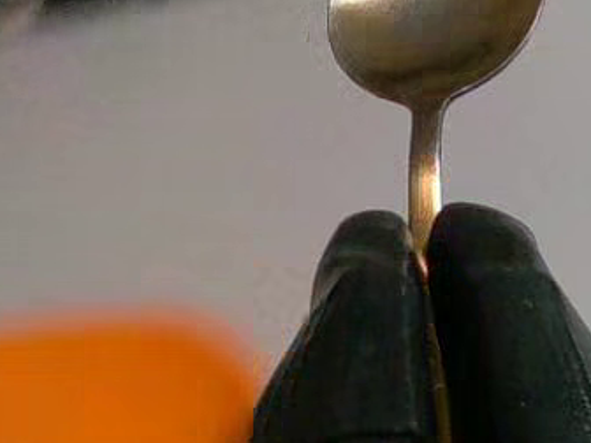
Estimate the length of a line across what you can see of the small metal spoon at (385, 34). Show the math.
True span: about 3.2 cm
Endpoints: (329, 7), (486, 82)
Span in the image = sqrt((486 - 329)^2 + (82 - 7)^2) = 174 px
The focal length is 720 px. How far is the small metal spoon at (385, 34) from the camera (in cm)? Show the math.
Depth = focal length * true span / span in the image = 720 * 3.2 / 174 = 13.2 cm
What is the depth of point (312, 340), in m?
0.070
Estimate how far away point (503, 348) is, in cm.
6.5
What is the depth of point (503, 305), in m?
0.070
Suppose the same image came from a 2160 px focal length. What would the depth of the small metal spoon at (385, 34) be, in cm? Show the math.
Depth = focal length * true span / span in the image = 2160 * 3.2 / 174 = 39.7 cm
